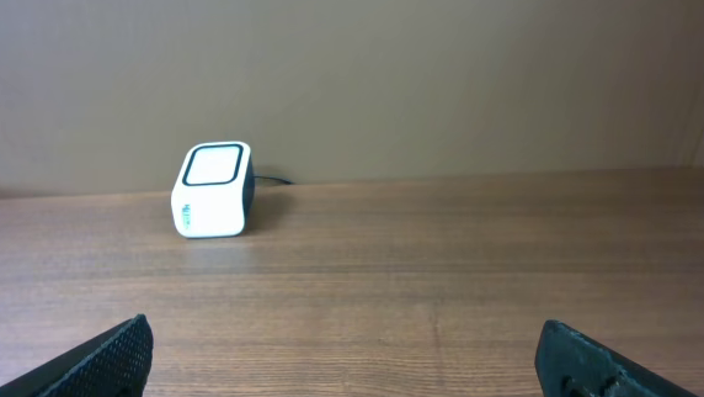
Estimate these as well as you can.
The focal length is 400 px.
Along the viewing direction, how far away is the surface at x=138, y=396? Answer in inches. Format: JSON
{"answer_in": 3.5}
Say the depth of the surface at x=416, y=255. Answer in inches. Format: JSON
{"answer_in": 17.8}
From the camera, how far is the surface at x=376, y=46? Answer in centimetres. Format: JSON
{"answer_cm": 55.6}
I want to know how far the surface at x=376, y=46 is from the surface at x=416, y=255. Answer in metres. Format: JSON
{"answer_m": 0.299}
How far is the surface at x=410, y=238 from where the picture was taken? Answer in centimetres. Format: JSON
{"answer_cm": 48.4}
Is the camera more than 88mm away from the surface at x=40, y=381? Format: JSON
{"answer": false}
